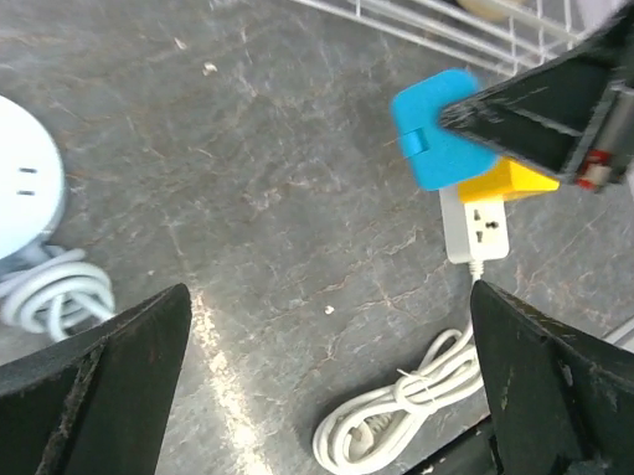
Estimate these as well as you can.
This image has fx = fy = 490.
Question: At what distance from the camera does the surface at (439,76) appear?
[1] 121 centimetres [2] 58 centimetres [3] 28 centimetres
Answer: 3

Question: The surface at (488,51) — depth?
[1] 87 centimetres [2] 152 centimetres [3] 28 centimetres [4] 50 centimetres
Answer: 4

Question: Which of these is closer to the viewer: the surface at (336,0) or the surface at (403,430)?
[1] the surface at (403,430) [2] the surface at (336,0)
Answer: 1

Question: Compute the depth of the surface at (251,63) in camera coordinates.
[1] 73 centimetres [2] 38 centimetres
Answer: 2

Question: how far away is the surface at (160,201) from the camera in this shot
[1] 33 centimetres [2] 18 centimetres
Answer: 1

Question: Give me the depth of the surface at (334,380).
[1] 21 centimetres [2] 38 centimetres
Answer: 2

